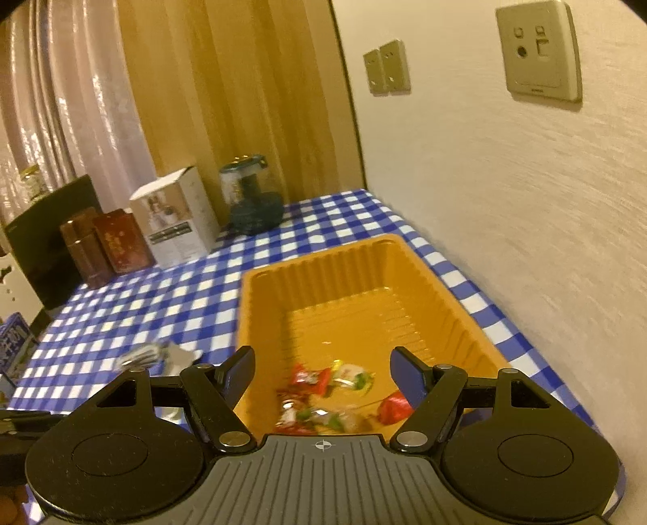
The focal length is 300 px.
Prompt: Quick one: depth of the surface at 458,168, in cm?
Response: 34.3 centimetres.

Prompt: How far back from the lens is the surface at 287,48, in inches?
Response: 21.7 inches.

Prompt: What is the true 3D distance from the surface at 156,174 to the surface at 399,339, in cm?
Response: 67.6 centimetres.

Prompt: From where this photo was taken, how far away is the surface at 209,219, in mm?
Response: 680 millimetres.

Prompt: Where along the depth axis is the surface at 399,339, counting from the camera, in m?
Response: 0.334 metres.

